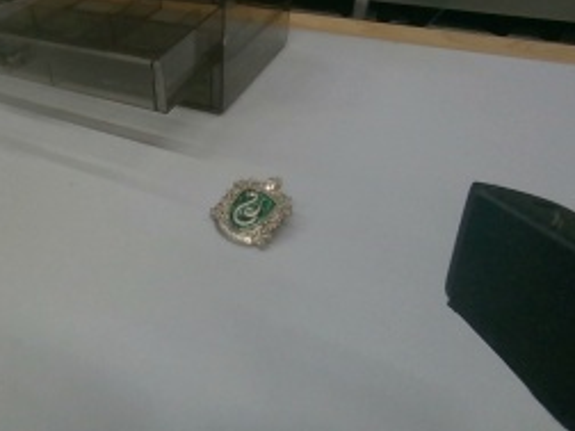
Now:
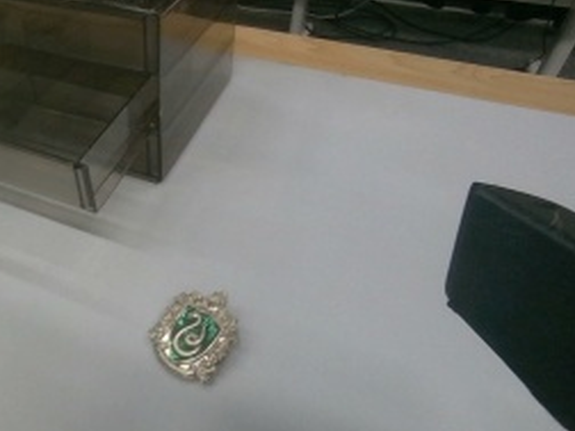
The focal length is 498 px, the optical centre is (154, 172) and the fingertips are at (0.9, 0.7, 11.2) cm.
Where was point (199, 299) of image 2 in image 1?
[256, 183]
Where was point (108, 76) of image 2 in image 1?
[180, 13]
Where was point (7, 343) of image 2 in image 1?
[85, 217]
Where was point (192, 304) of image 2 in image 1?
[250, 187]
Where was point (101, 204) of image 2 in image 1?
[171, 106]
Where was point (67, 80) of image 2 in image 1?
[143, 22]
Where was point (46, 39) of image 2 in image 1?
out of view
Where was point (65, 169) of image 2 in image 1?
[143, 65]
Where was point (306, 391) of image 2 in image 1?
[354, 258]
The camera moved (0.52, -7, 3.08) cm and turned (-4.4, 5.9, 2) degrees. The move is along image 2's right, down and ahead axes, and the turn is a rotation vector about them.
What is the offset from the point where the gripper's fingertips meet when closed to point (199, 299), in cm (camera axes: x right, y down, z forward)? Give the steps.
Same point in image 1: (256, 183)
Lens distortion: small
With the camera's turn undone = (256, 183) rotated by (4.4, -5.9, -2) degrees = (203, 142)
Disparity in y = 142 - 299 = -157 px
Pixels from centre = 142 - 172 = -30 px
Depth = (focal length * move down - pixels from centre * move ahead) / disparity = (498 * (-7) - (-30) * 3.08) / (-157) = (-3486 - (-92.4)) / (-157) = -3393.6 / (-157) = 21.6 cm
Right of the camera = (x - centre x) * depth / focal length = (199 - 154) * 21.6 / 498 = 2.0 cm
Down from the camera = (y - centre y) * depth / focal length = (299 - 172) * 21.6 / 498 = 5.5 cm
Offset = (right, down, depth) - fingertips = (2.0, 5.5, 21.6) - (0.9, 0.7, 11.2) = (1.1, 4.8, 10.4) cm
Between the fingers? no
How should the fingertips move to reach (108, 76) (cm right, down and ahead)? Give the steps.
Same point in image 1: (180, 13)
Lens distortion: small
With the camera's turn undone = (180, 13) rotated by (4.4, -5.9, -2) degrees = (122, -30)
Disparity in y = -30 - 76 = -106 px
Pixels from centre = -30 - 172 = -202 px
Depth = (focal length * move down - pixels from centre * move ahead) / disparity = (498 * (-7) - (-202) * 3.08) / (-106) = (-3486 - (-622.16)) / (-106) = -2863.84 / (-106) = 27.0 cm
Right of the camera = (x - centre x) * depth / focal length = (108 - 154) * 27.0 / 498 = -2.5 cm
Down from the camera = (y - centre y) * depth / focal length = (76 - 172) * 27.0 / 498 = -5.2 cm
Offset = (right, down, depth) - fingertips = (-2.5, -5.2, 27.0) - (0.9, 0.7, 11.2) = (-3.4, -5.9, 15.8) cm
Between the fingers? no
